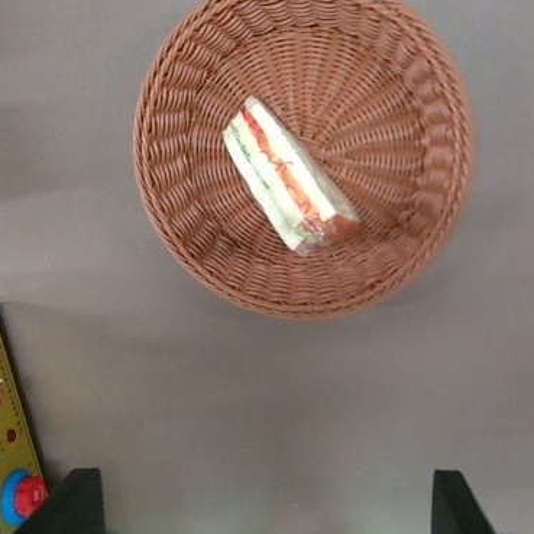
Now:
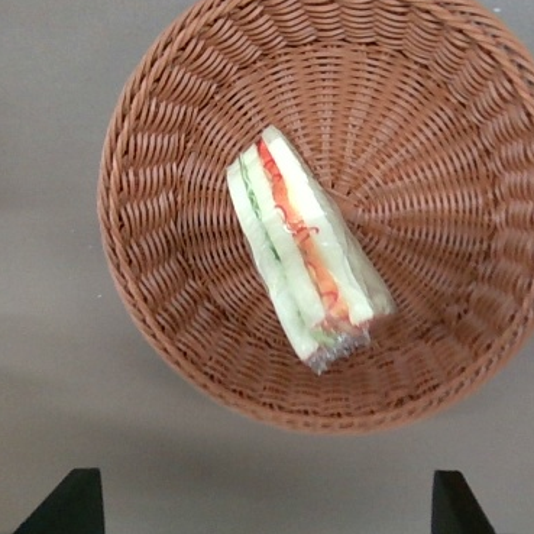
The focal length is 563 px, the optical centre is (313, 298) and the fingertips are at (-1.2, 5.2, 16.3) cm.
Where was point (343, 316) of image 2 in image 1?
[316, 217]
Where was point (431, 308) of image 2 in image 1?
[388, 216]
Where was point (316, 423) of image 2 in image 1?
[313, 310]
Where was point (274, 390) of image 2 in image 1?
[280, 291]
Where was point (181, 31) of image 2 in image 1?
[178, 37]
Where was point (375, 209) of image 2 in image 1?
[334, 146]
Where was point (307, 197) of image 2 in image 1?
[282, 142]
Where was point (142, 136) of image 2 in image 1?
[159, 117]
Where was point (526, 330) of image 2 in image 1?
[453, 219]
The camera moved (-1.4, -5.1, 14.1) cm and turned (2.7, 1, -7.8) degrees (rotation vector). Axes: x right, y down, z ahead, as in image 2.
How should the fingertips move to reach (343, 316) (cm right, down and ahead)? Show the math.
Match in image 1: (316, 217)
Lens distortion: small
With the camera's turn undone = (316, 217) rotated by (-2.7, -1, 7.8) degrees = (315, 244)
Parallax in y = 244 − 316 = -72 px
Pixels from centre = 244 − 298 = -54 px
Depth = (focal length × move down − pixels from centre × move ahead) / parallax = (563 × (-5.1) − (-54) × 14.1) / (-72) = (-2871.3 − (-761.4)) / (-72) = -2109.9 / (-72) = 29.3 cm
Right of the camera = (x − centre x) × depth / focal length = (343 − 313) × 29.3 / 563 = 1.6 cm
Down from the camera = (y − centre y) × depth / focal length = (316 − 298) × 29.3 / 563 = 0.9 cm
Offset = (right, down, depth) − fingertips = (1.6, 0.9, 29.3) − (-1.2, 5.2, 16.3) = (2.8, -4.3, 13.0) cm
Between the fingers? no
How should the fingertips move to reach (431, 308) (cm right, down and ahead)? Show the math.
Match in image 1: (388, 216)
Lens distortion: small
With the camera's turn undone = (388, 216) rotated by (-2.7, -1, 7.8) degrees = (386, 253)
Parallax in y = 253 − 308 = -55 px
Pixels from centre = 253 − 298 = -45 px
Depth = (focal length × move down − pixels from centre × move ahead) / parallax = (563 × (-5.1) − (-45) × 14.1) / (-55) = (-2871.3 − (-634.5)) / (-55) = -2236.8 / (-55) = 40.7 cm
Right of the camera = (x − centre x) × depth / focal length = (431 − 313) × 40.7 / 563 = 8.5 cm
Down from the camera = (y − centre y) × depth / focal length = (308 − 298) × 40.7 / 563 = 0.7 cm
Offset = (right, down, depth) − fingertips = (8.5, 0.7, 40.7) − (-1.2, 5.2, 16.3) = (9.7, -4.5, 24.4) cm
Between the fingers? no
